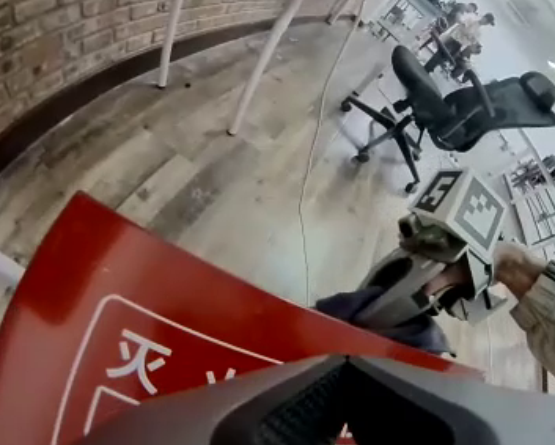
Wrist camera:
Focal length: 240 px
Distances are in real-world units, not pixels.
Measured point to point, the spot at (370, 246) and the spot at (382, 154) are 26.5 inches apart.
From the viewpoint of this photo, the spot at (370, 246) is 36.6 inches away.
Of the spot at (365, 21) and the spot at (412, 148), the one with the larger depth is the spot at (365, 21).
The camera sees the spot at (387, 208) at a depth of 43.0 inches.
The spot at (382, 154) is more remote from the camera than the spot at (264, 84) by 6.8 inches.
From where the picture was taken, the spot at (370, 206) is about 41.0 inches away.
